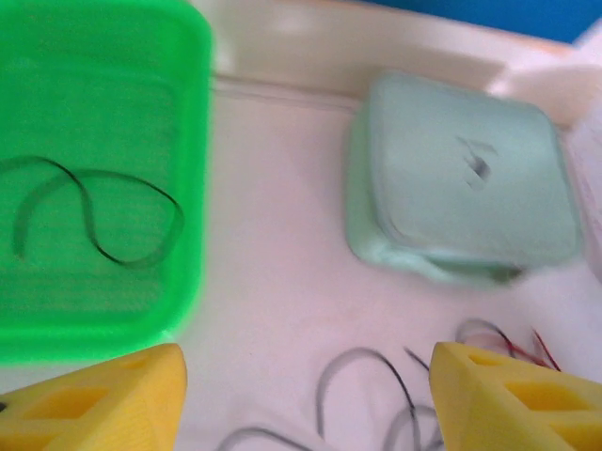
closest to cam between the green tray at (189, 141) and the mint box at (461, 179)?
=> The green tray.
